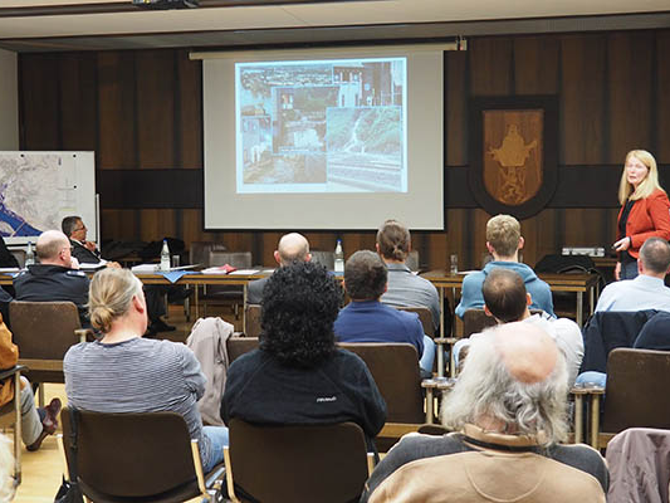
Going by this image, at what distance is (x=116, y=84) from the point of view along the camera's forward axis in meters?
10.5

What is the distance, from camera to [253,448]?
2.57 metres

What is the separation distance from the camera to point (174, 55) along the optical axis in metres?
10.3

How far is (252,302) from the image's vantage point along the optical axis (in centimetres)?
531

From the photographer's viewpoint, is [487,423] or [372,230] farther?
[372,230]

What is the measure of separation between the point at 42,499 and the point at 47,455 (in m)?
0.74

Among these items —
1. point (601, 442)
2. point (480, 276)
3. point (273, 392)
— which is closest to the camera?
point (273, 392)

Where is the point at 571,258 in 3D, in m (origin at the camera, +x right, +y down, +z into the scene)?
(2.26, 0.07, 8.32)

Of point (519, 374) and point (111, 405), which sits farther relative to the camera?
point (111, 405)

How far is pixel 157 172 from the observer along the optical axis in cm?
1050

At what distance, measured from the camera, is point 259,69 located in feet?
32.4

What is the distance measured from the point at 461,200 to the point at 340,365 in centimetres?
736

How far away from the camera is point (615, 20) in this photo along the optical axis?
351 inches

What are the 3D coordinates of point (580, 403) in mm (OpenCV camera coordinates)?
(974, 602, 3456)

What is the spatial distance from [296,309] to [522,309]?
1.21 metres

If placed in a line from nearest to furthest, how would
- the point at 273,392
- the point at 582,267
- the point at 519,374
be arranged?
1. the point at 519,374
2. the point at 273,392
3. the point at 582,267

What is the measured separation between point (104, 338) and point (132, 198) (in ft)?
25.4

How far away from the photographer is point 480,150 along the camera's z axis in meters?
9.65

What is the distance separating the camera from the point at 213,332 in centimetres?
377

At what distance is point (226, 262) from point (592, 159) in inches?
163

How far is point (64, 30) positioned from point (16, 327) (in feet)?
16.2

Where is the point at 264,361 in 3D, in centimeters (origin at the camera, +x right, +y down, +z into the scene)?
(-21, 33, 259)

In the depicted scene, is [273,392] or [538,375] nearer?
[538,375]
